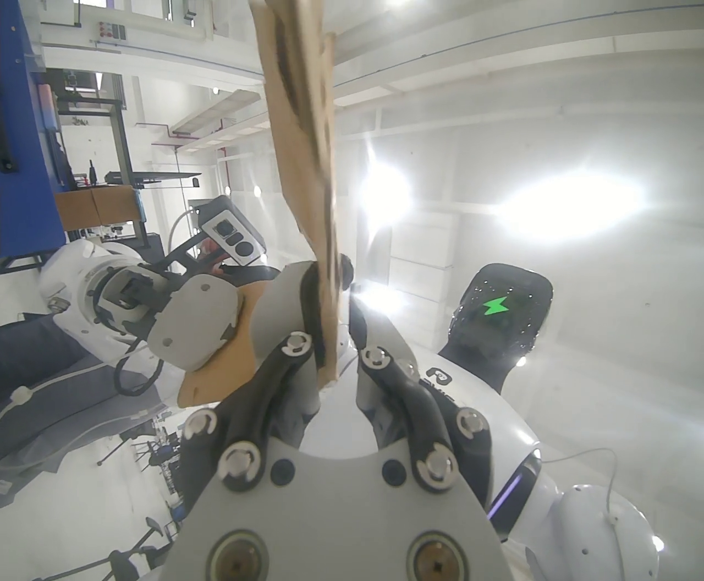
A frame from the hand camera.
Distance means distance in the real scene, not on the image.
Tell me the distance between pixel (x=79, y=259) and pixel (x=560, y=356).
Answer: Around 377.9 centimeters.
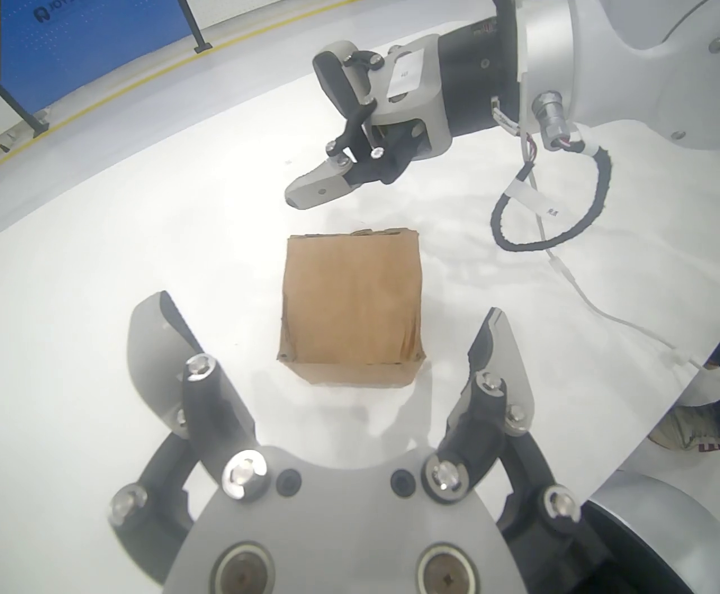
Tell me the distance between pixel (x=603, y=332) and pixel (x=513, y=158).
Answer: Around 20.8 centimeters.
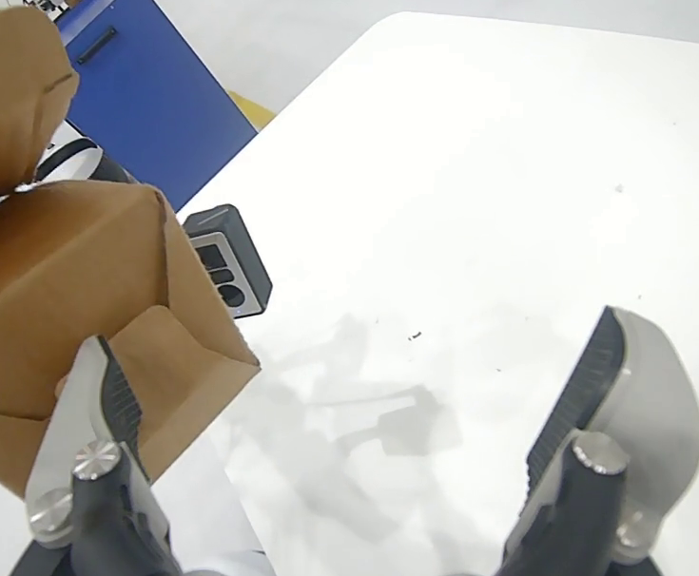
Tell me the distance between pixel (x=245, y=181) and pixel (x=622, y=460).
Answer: Around 64.5 centimeters.
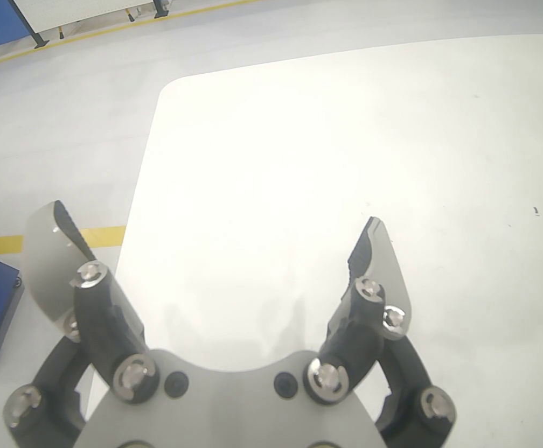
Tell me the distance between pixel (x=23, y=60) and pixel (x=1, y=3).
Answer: Around 60.4 centimeters.
